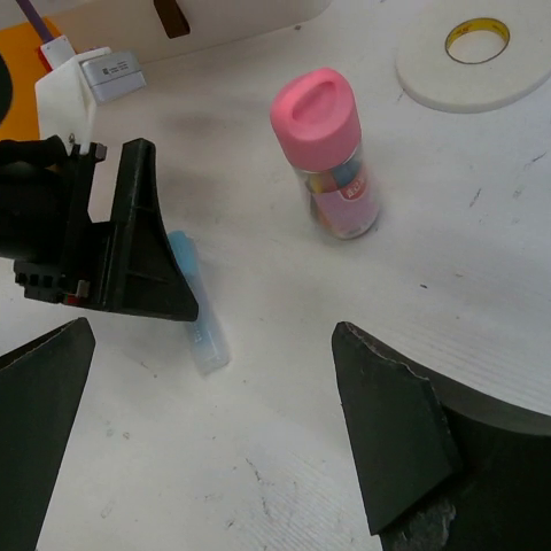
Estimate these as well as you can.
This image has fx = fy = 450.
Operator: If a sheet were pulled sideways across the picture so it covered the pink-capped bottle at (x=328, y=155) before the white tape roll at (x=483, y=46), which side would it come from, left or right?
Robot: left
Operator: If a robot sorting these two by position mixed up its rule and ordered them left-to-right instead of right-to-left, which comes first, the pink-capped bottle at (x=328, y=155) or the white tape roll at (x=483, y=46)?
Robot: the pink-capped bottle
